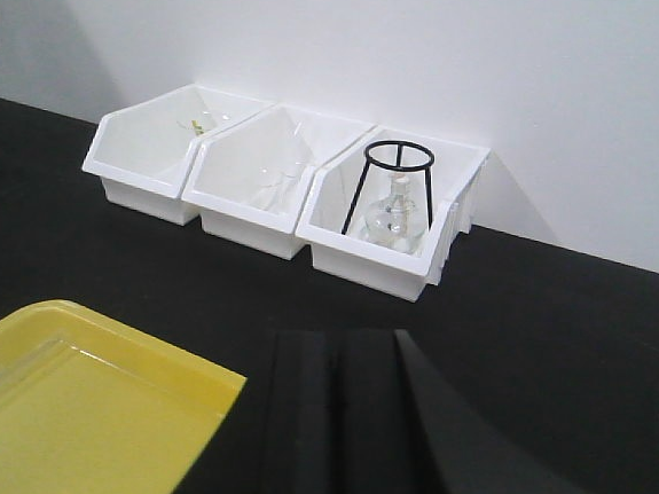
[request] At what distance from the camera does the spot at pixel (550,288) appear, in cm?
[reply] Around 66.3 centimetres.
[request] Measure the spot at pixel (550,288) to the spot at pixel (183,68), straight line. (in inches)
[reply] Approximately 24.6 inches.
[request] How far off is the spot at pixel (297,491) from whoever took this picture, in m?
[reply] The spot at pixel (297,491) sits about 0.072 metres away.
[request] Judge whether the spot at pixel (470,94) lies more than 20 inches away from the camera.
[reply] yes
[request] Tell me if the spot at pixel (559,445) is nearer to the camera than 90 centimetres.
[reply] yes
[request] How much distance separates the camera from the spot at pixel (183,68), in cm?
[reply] The depth is 88.3 centimetres.
